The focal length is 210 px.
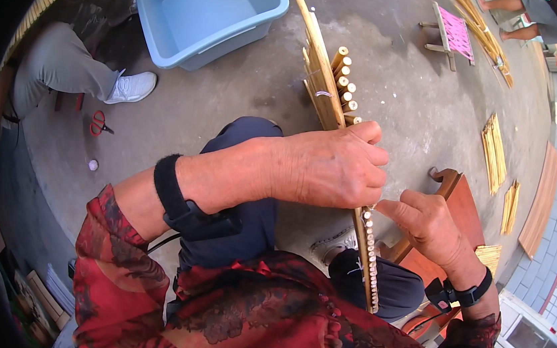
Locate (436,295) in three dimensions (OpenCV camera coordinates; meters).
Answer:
(0.229, 0.179, 0.193)

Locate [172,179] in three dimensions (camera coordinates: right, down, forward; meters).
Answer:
(-0.088, 0.004, 0.155)

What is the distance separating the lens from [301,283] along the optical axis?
0.306m

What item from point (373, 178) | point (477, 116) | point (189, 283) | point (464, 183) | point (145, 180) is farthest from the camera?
point (477, 116)

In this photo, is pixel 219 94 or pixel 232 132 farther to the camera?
pixel 219 94

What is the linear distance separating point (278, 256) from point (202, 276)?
140 millimetres

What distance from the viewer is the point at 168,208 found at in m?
0.156

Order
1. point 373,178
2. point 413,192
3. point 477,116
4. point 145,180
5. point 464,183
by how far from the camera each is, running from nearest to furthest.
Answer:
point 145,180, point 373,178, point 413,192, point 464,183, point 477,116

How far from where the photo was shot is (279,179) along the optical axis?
0.173 m

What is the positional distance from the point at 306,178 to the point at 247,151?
0.055m

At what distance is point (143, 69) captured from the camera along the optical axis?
553 mm

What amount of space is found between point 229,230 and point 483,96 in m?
1.506

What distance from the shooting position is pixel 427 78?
2.192 feet

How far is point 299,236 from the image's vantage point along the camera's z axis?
728 millimetres

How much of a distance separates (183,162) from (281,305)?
0.590 ft

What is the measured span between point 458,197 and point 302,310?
0.740 m

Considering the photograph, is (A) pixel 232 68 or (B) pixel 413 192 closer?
(B) pixel 413 192

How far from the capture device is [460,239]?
174mm

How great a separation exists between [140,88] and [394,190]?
3.368ft

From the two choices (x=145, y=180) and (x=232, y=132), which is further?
(x=232, y=132)

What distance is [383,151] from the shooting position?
183 mm

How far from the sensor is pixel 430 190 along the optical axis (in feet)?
2.433

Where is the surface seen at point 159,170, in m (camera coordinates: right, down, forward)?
(-0.105, -0.003, 0.158)
